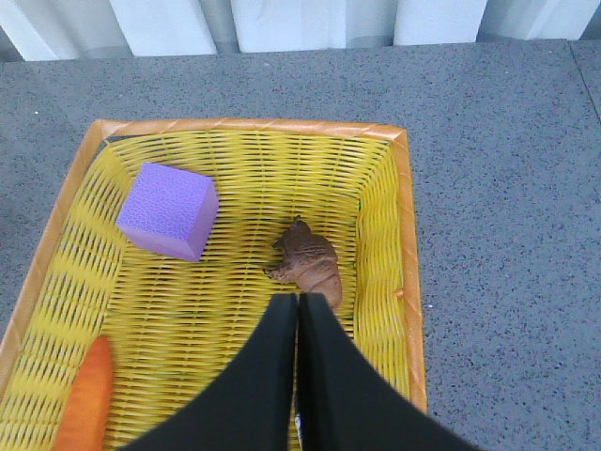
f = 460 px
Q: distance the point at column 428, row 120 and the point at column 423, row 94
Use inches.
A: 1.4 inches.
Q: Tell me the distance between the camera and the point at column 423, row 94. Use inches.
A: 20.0 inches.
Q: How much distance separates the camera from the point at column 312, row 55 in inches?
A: 21.3 inches.
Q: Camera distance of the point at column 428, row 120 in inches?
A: 19.4 inches.
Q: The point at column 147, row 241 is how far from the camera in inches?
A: 15.5 inches.
